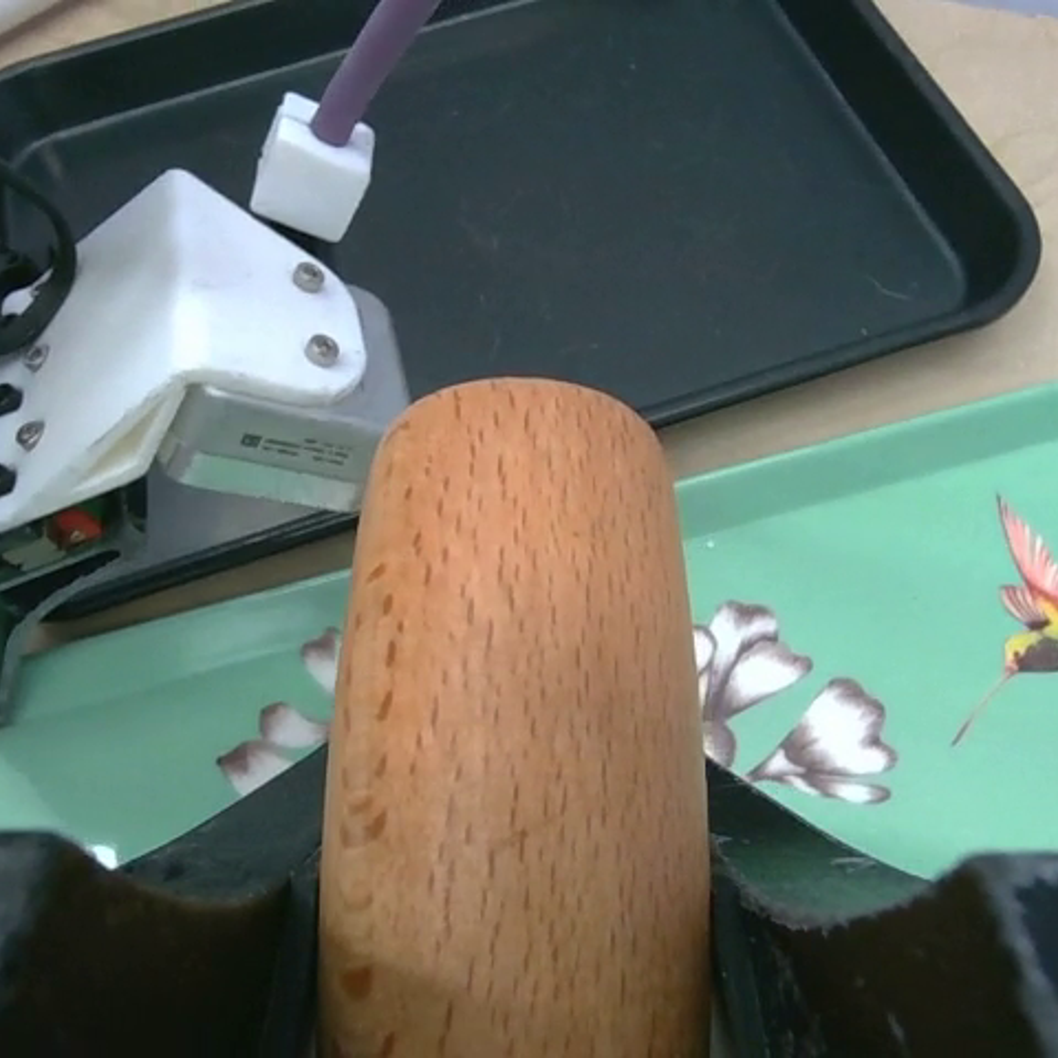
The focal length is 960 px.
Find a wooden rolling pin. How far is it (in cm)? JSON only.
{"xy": [514, 924], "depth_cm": 6.9}
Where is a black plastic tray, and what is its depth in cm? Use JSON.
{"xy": [695, 208], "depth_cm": 33.5}
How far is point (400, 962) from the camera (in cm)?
6.8
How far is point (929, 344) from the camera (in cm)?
30.4
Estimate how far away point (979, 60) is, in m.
0.359
